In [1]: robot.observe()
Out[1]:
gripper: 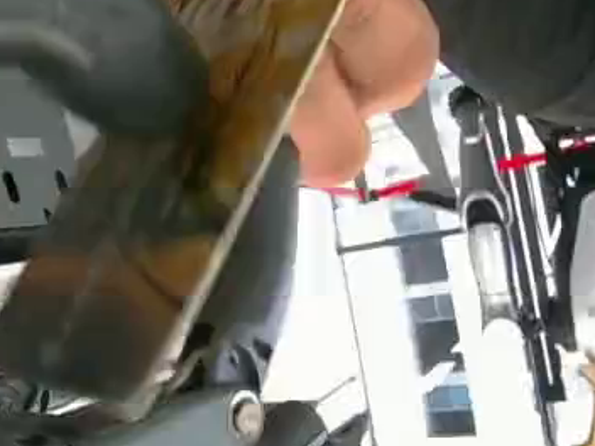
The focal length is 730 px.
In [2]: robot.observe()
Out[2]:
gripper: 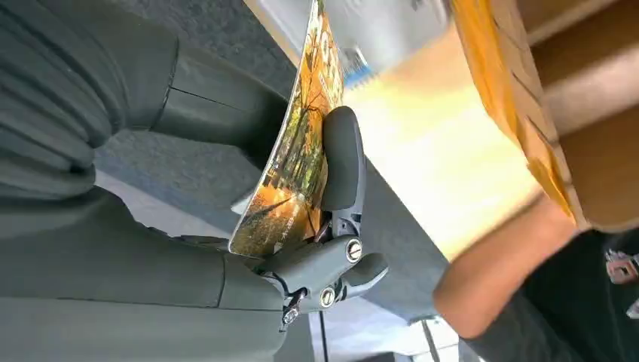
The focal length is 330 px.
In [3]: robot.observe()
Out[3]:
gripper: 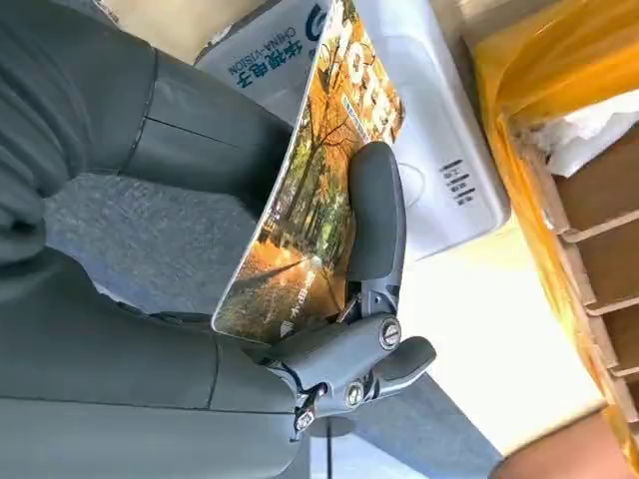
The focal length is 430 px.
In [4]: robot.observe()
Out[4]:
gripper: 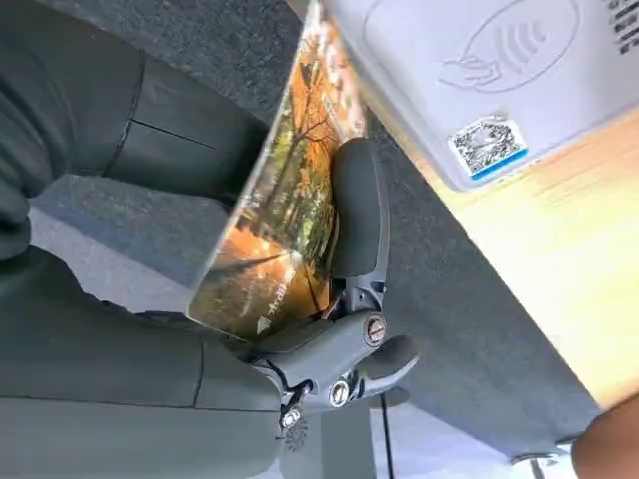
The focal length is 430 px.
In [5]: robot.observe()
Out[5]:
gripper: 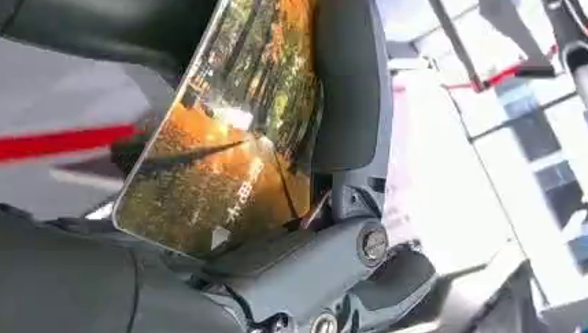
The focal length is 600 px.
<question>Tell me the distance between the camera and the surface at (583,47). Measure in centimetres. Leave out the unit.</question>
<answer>163</answer>
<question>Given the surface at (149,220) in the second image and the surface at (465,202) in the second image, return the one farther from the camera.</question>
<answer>surface at (149,220) in the second image</answer>
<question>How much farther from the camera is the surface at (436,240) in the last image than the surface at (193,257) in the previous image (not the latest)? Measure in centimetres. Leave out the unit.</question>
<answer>359</answer>
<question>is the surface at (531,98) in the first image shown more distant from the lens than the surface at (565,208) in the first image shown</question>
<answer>nope</answer>
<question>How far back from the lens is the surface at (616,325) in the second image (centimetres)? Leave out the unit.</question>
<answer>57</answer>
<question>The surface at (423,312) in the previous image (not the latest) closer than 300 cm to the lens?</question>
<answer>yep</answer>
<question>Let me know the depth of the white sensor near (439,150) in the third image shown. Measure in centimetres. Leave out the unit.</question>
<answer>16</answer>
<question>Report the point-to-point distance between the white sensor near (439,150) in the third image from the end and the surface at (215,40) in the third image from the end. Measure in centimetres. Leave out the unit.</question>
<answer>9</answer>
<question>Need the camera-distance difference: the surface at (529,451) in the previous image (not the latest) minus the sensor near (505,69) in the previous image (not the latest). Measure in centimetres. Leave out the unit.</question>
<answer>316</answer>
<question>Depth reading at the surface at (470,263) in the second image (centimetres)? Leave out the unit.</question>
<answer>48</answer>
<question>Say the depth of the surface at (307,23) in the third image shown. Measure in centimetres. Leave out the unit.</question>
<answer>13</answer>
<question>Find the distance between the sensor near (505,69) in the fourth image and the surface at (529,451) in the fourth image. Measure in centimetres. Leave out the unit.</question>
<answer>392</answer>
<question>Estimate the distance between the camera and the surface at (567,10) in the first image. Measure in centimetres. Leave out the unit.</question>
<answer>59</answer>
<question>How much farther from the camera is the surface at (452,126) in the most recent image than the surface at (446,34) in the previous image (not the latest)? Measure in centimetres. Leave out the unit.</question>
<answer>508</answer>
